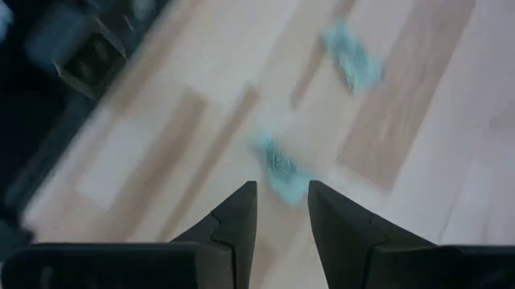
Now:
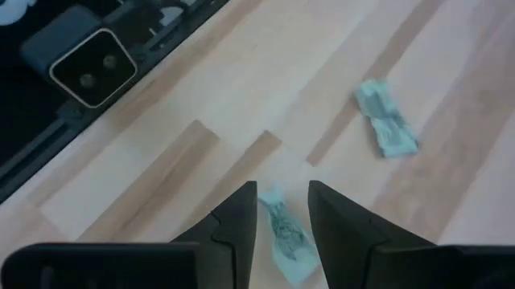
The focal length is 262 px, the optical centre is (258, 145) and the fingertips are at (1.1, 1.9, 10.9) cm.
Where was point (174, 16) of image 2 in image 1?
[145, 1]
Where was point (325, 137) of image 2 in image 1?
[300, 83]
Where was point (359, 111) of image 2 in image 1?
[327, 53]
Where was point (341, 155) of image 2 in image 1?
[316, 96]
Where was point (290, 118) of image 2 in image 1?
[268, 70]
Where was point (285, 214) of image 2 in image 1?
[276, 151]
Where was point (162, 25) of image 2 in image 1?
[132, 9]
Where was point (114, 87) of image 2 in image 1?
[107, 72]
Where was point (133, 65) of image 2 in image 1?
[120, 51]
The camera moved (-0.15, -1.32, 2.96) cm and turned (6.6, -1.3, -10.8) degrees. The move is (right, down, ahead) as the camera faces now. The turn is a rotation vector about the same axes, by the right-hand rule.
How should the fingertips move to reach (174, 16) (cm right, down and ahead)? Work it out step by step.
In image 1: (145, 1)
Lens distortion: small
With the camera's turn undone = (145, 1) rotated by (-6.6, 1.3, 10.8) degrees = (182, 22)
Disparity in x = 182 - 174 = 8 px, too small to triangulate
Depth by eye ≈ 20.4 cm
Right of the camera ≈ -6.6 cm
Down from the camera ≈ -10.2 cm
Offset = (right, down, depth) - fingertips = (-6.6, -10.2, 20.4) - (1.1, 1.9, 10.9) = (-7.7, -12.1, 9.5) cm
If I closed now, would that point be between the fingertips? no
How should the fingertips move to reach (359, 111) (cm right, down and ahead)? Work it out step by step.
In image 1: (327, 53)
Lens distortion: small
With the camera's turn undone = (327, 53) rotated by (-6.6, 1.3, 10.8) degrees = (344, 100)
Disparity in x = 344 - 359 = -15 px
Pixels from centre = 344 - 258 = 86 px
Depth = (focal length × move right - pixels from centre × move ahead) / disparity = (262 × (-0.15) - 86 × 2.96) / (-15) = (-39.3 - 254.56) / (-15) = -293.86 / (-15) = 19.6 cm
Right of the camera = (x - centre x) × depth / focal length = (359 - 258) × 19.6 / 262 = 7.6 cm
Down from the camera = (y - centre y) × depth / focal length = (111 - 145) × 19.6 / 262 = -2.5 cm
Offset = (right, down, depth) - fingertips = (7.6, -2.5, 19.6) - (1.1, 1.9, 10.9) = (6.5, -4.4, 8.7) cm
If I closed now, would that point be between the fingertips? no
